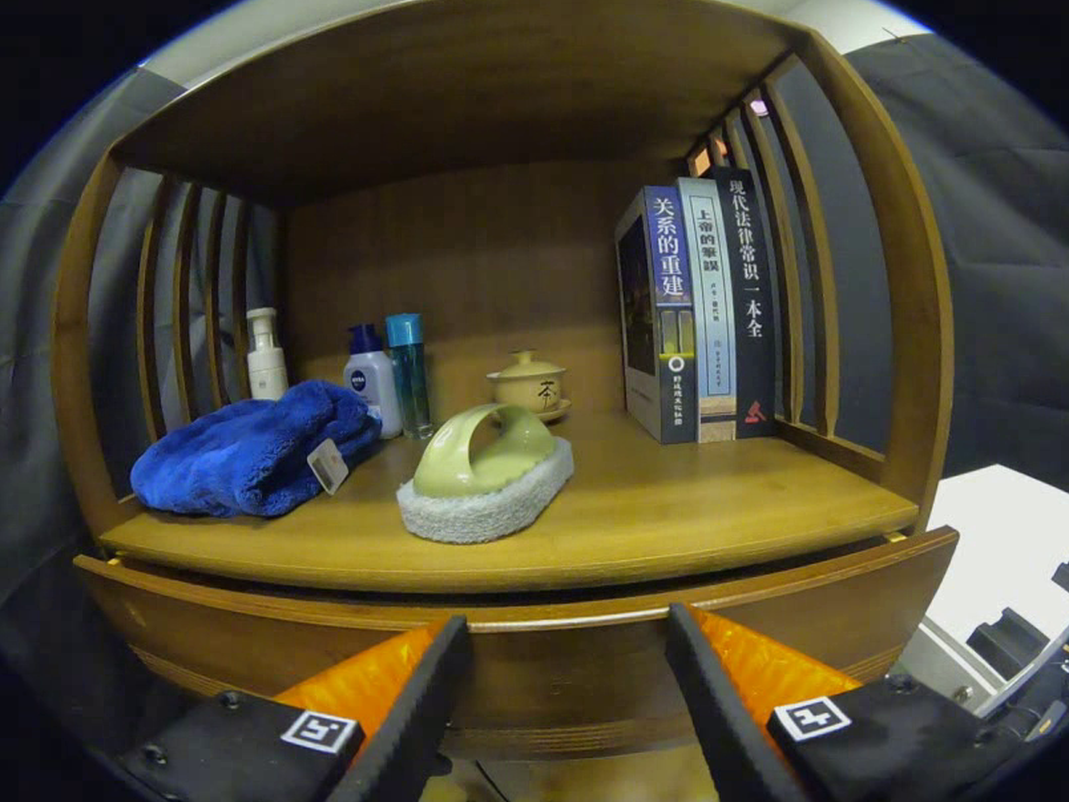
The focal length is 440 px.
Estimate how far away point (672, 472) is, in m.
0.285
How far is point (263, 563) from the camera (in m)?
0.183
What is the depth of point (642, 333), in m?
0.381
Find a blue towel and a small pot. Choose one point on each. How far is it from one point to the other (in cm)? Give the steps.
Blue towel: pixel (222, 467), depth ≈ 21.3 cm
Small pot: pixel (529, 381), depth ≈ 42.8 cm
Offset in the image plane ≈ 20.3 cm
Depth offset = 42.8 − 21.3 = 21.5 cm
Total distance = √(offset in the image plane² + depth offset²) = √(20.3² + 21.5²) = 29.6 cm
